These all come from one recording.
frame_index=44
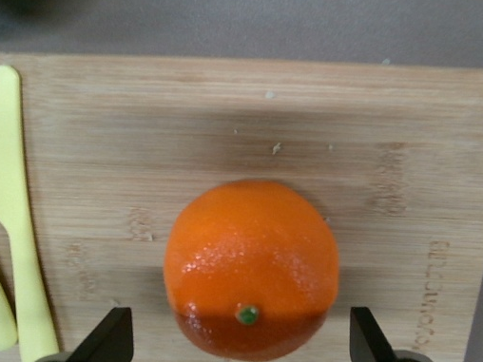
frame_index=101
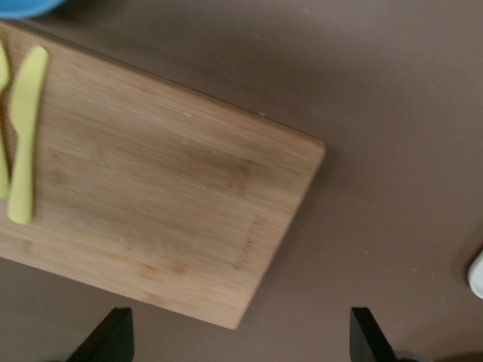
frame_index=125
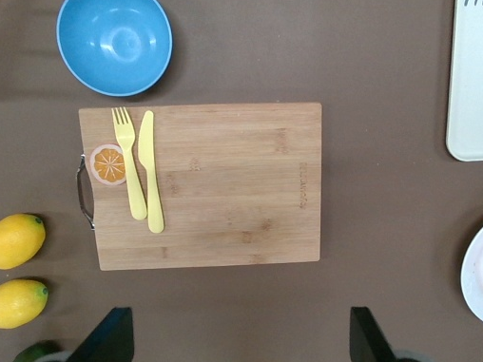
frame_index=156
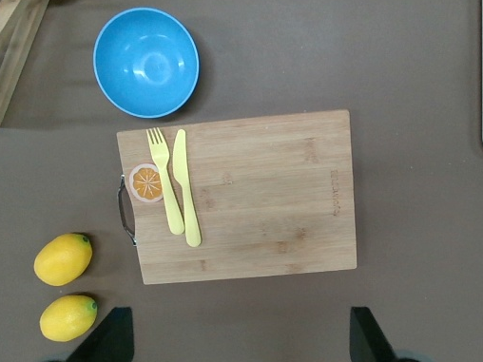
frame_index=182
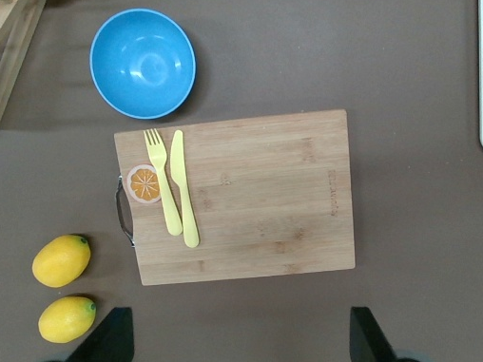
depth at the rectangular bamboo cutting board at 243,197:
53.9 cm
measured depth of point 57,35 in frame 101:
29.8 cm
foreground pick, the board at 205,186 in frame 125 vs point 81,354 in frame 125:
Point 81,354 in frame 125
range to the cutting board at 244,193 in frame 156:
53.8 cm
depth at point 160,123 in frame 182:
54.0 cm
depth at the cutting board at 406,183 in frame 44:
17.3 cm
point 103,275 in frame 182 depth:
60.0 cm
